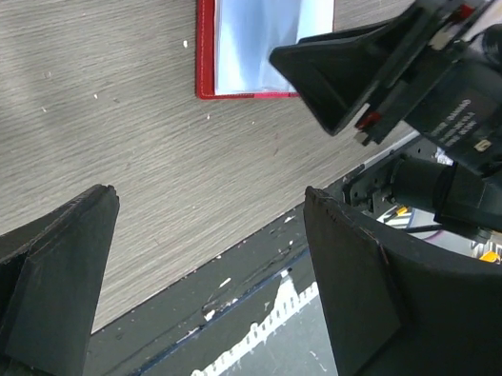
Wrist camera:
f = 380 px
[request] Sideways adjustment for the wallet in centimeters? Answer in JSON. Positive means right.
[reply] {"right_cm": 3.3}
[request] If the hand keeps moving straight where it points, how far until the fingertips are level with the wallet in centimeters? Answer in JSON.
[reply] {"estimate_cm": 20.2}
